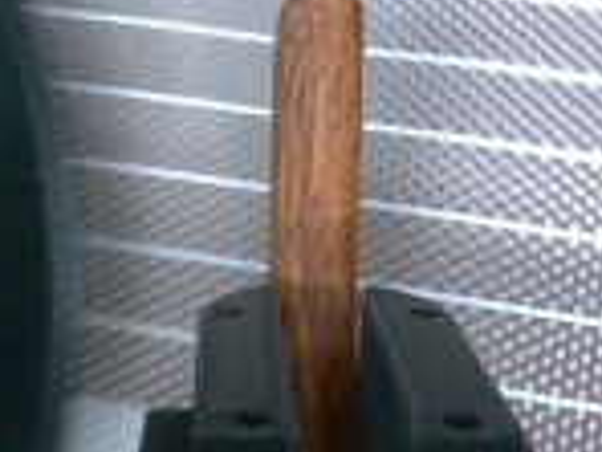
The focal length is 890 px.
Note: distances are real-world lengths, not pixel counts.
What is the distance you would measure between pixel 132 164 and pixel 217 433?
79 millimetres

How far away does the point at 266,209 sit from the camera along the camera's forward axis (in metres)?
0.143

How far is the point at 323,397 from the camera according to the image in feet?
0.322

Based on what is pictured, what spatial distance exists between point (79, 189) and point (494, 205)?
6.6 cm

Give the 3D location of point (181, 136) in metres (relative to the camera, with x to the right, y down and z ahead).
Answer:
(-0.020, -0.014, 0.146)

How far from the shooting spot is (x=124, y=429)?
13.3 cm

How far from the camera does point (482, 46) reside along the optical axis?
14.8 centimetres

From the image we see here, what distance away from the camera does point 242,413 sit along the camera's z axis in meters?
0.078

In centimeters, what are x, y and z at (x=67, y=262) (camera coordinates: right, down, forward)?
(-3.2, 0.5, 12.0)

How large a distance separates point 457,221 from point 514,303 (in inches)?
0.60

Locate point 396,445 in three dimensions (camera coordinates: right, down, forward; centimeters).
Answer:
(0.9, 2.1, 8.2)

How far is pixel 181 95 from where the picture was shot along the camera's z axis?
0.148 m

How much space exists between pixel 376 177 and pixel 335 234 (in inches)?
1.83

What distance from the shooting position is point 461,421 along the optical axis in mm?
78

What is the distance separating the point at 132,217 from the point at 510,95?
0.063 meters

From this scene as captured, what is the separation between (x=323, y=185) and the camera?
3.87 inches

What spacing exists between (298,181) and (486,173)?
5.3 centimetres

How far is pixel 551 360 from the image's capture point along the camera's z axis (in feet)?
0.442
